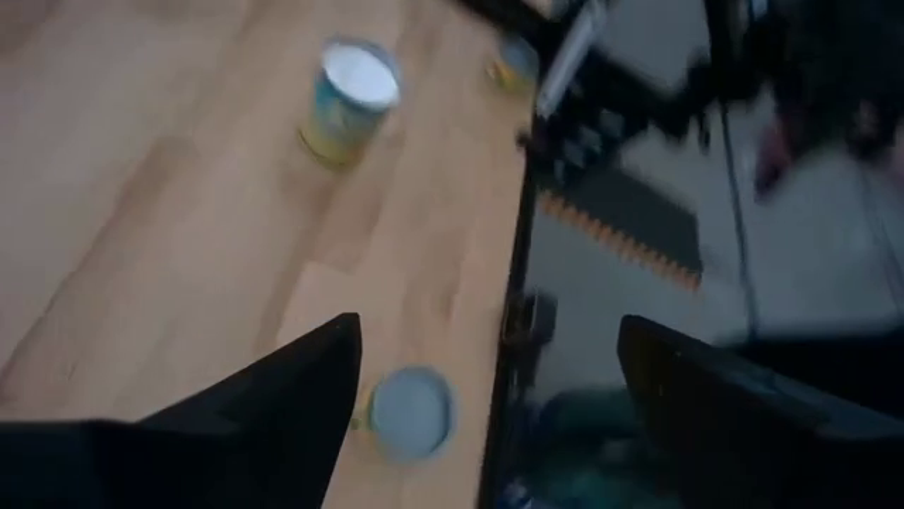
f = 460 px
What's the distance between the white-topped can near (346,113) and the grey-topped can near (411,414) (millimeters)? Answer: ~252 millimeters
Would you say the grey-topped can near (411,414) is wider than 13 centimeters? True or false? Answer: false
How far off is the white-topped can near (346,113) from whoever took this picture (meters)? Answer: ~0.371 meters
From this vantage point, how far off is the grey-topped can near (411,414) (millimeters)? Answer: ~377 millimeters
